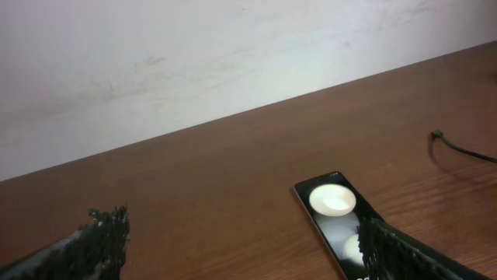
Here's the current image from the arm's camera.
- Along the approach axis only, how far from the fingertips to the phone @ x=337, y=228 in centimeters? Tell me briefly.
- 14.0 cm ahead.
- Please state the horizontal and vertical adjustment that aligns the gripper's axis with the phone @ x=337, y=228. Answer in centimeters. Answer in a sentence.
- It's 10.0 cm to the right and 14.1 cm down in the gripper's frame.
